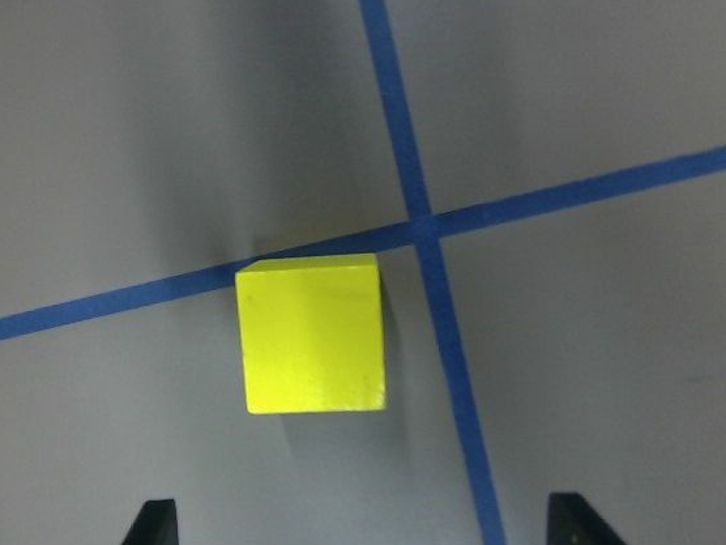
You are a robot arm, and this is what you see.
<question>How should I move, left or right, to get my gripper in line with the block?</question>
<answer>From what I can see, left.</answer>
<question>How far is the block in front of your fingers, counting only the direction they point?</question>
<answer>5.4 cm from the fingertips.</answer>
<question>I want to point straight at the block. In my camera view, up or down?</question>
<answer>Up, toward the block.</answer>
